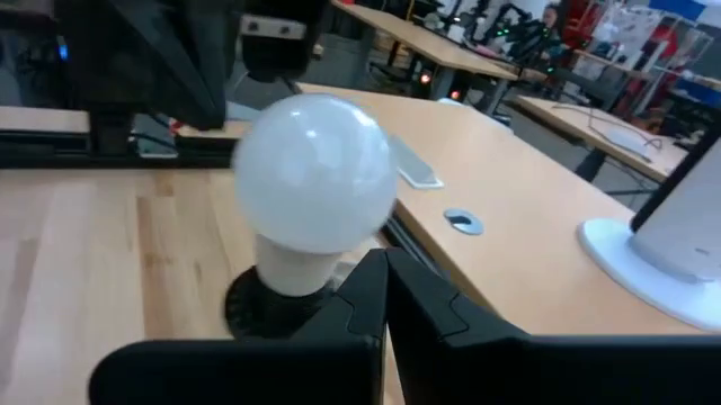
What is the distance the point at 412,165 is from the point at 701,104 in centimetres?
479.1

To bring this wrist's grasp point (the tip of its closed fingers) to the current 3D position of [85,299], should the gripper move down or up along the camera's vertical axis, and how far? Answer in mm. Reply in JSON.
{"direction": "down", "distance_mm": 77}

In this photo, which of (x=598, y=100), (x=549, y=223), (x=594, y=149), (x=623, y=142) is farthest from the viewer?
(x=598, y=100)

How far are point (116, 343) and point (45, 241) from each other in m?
0.159

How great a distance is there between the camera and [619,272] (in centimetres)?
64.7

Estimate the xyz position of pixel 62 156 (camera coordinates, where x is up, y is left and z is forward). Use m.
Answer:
(0.057, 0.394, 0.482)

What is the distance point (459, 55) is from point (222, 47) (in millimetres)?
2909

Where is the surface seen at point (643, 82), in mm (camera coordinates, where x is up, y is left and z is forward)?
(1276, -3093, 3942)

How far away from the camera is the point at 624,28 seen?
12.347 feet

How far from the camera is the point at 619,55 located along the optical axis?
3.805m

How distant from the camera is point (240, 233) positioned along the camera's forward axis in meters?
0.485

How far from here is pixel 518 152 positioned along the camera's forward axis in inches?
44.27

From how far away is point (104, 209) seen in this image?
1.473 feet

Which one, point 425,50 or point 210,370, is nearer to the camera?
point 210,370

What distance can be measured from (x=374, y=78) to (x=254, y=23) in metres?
3.811

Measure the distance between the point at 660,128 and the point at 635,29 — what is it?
1147mm

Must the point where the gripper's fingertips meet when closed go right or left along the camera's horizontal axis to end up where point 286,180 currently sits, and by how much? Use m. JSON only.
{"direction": "left", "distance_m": 0.035}

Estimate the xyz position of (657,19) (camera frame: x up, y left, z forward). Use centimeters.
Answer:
(178.5, -295.0, 359.2)

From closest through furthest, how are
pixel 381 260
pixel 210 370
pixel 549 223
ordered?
1. pixel 210 370
2. pixel 381 260
3. pixel 549 223

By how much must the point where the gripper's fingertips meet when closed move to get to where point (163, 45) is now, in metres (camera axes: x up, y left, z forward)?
(0.084, 0.093, 0.044)

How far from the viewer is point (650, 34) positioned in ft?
11.884

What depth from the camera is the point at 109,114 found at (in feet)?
1.607

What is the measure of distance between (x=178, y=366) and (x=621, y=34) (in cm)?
495.9

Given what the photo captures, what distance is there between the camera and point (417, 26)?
345.6 cm

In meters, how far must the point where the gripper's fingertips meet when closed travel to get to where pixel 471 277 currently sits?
0.467

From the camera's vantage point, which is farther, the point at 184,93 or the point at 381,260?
the point at 184,93

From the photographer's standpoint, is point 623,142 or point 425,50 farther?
point 425,50
